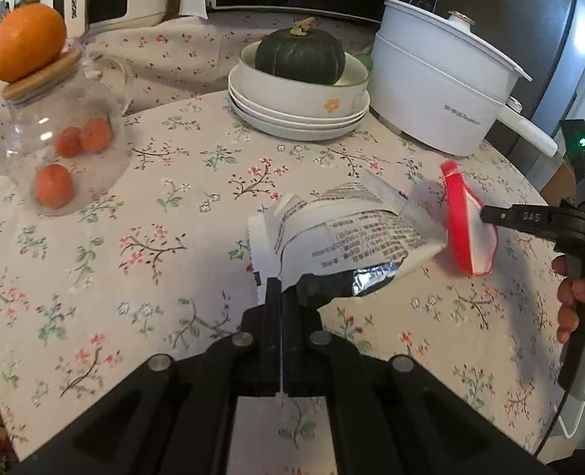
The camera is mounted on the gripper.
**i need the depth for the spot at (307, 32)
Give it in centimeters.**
About 21.9 cm.

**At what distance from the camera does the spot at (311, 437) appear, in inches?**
About 4.9 in.

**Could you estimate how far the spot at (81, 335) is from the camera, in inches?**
About 5.0 in.

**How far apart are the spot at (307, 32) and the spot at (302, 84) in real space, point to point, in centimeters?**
About 7.7 cm.

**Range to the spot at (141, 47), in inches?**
About 9.8 in.

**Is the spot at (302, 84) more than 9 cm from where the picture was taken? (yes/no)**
Yes.

